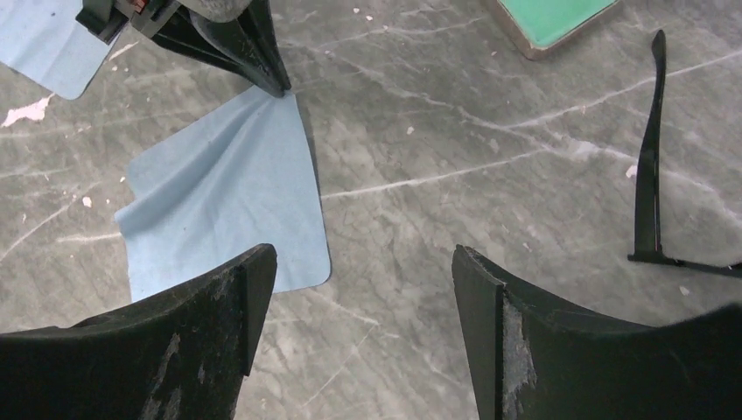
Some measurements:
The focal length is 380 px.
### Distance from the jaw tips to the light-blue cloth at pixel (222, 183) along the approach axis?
About 3.7 in.

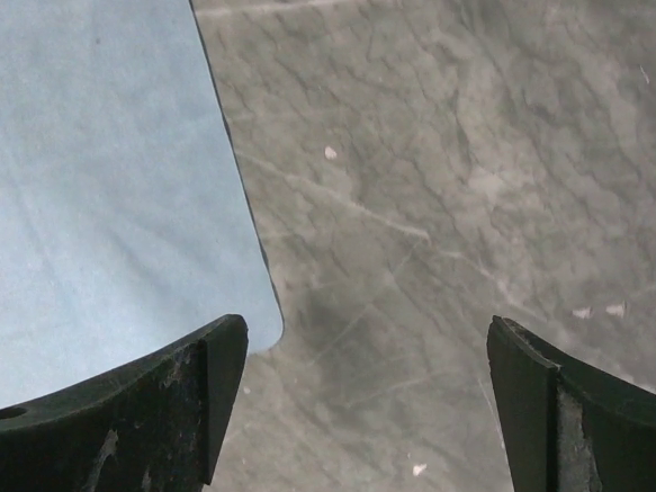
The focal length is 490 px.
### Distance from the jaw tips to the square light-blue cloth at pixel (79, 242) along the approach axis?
About 1.4 in.

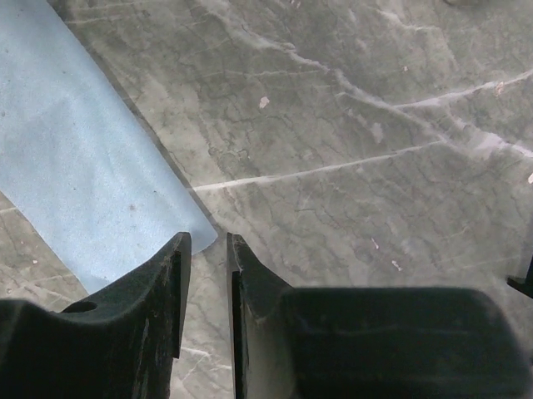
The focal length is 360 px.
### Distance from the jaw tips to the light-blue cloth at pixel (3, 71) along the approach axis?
About 2.1 in.

